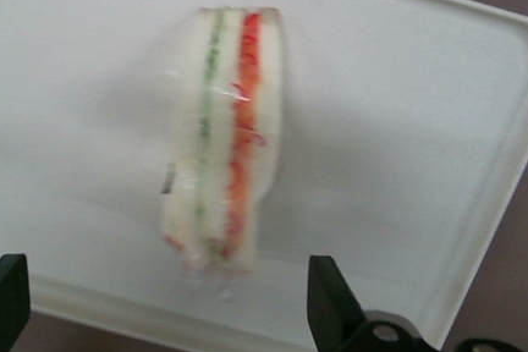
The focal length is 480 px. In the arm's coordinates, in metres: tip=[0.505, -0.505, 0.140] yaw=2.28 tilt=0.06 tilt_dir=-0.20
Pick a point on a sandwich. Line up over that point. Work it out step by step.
Sandwich: at (223, 141)
Going straight down, the gripper lands at: (192, 171)
Gap right in the picture ≈ 0.017 m
Gap up in the picture ≈ 0.017 m
Picture right, in the arm's axes = (cos(yaw), sin(yaw)) = (cos(2.28), sin(2.28)) = (-0.651, 0.759)
Picture up, in the arm's axes = (-sin(yaw), cos(yaw)) = (-0.759, -0.651)
Move = gap right · picture right + gap up · picture up = 0.017 · (-0.651, 0.759) + 0.017 · (-0.759, -0.651) = (-0.024, 0.002) m
New position = tip + move = (0.505, -0.505) + (-0.024, 0.002) = (0.481, -0.503) m
Length of the move = √((-0.024)² + 0.002²) = 0.024 m
Lined up before the move (within 0.02 m)? 0.024 ≥ 0.02, so no
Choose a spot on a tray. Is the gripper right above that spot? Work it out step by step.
Tray: at (22, 55)
Going straight down, the gripper lands at: (192, 171)
Gap right in the picture ≈ -0.105 m
Gap up in the picture ≈ 0.060 m
Picture right, in the arm's axes = (cos(yaw), sin(yaw)) = (cos(2.28), sin(2.28)) = (-0.651, 0.759)
Picture up, in the arm's axes = (-sin(yaw), cos(yaw)) = (-0.759, -0.651)
Move = gap right · picture right + gap up · picture up = -0.105 · (-0.651, 0.759) + 0.060 · (-0.759, -0.651) = (0.023, -0.119) m
New position = tip + move = (0.505, -0.505) + (0.023, -0.119) = (0.528, -0.624) m
Length of the move = √(0.023² + (-0.119)²) = 0.121 m
Lined up (within 0.02 m)? 0.121 ≥ 0.02, so no
